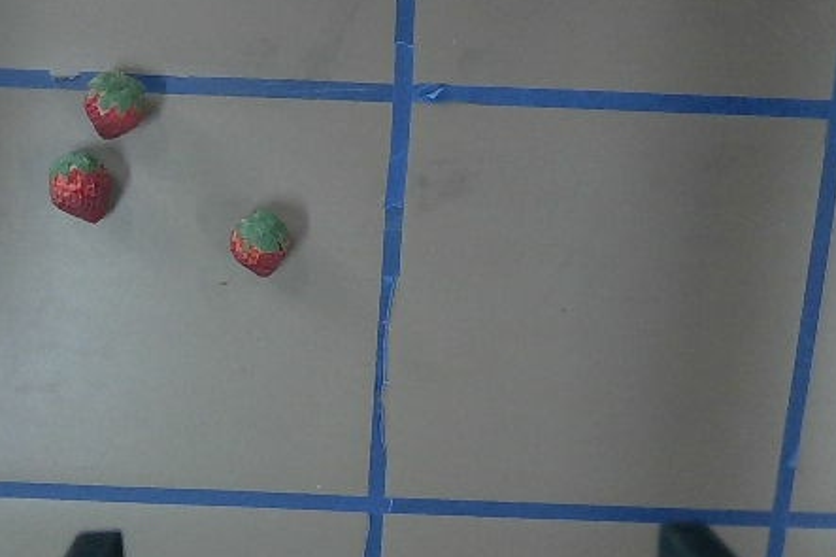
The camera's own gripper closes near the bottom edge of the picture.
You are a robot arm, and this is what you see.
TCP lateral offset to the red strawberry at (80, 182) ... 14 centimeters to the left.
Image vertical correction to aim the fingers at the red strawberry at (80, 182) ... Up.
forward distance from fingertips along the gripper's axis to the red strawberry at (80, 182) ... 30 centimeters.
